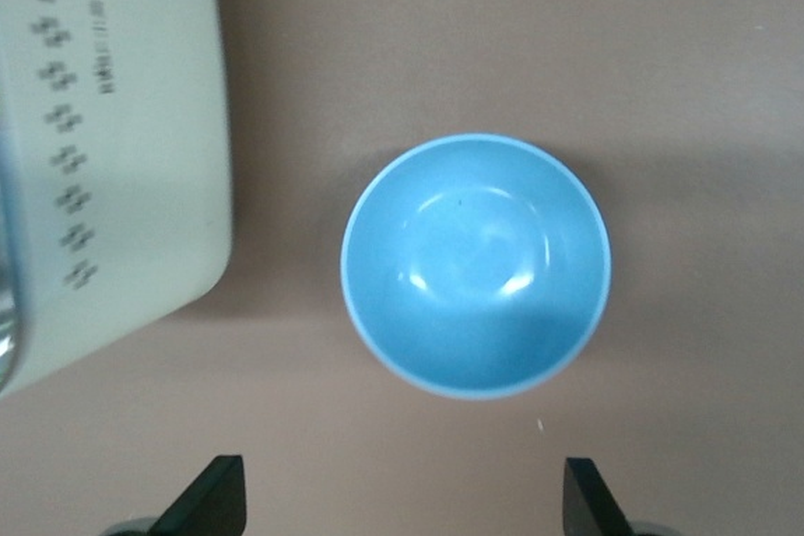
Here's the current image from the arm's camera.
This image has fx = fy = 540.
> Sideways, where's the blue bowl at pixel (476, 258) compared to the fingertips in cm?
right by 3.2
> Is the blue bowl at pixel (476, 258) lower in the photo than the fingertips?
no
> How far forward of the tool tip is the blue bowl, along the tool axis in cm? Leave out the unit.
16.1
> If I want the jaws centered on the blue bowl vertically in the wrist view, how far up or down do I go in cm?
up by 6.4
